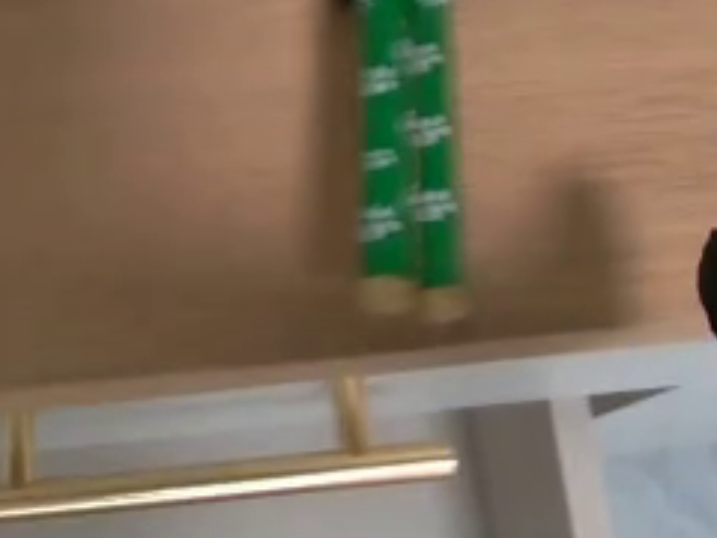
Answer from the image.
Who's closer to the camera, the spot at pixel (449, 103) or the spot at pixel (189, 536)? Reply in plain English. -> Comparing the spot at pixel (449, 103) with the spot at pixel (189, 536), the nearer to the camera is the spot at pixel (449, 103).
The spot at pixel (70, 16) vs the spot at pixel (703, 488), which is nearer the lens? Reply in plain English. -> For the spot at pixel (70, 16) versus the spot at pixel (703, 488), closer to the camera is the spot at pixel (70, 16).
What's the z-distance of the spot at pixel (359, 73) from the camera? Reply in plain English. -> In camera coordinates, the spot at pixel (359, 73) has a depth of 175mm.
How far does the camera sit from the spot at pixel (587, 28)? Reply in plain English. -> In camera coordinates, the spot at pixel (587, 28) has a depth of 185mm.
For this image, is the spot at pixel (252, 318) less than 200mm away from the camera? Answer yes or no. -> yes
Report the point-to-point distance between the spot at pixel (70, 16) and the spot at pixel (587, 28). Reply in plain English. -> The direct distance between the spot at pixel (70, 16) and the spot at pixel (587, 28) works out to 94mm.
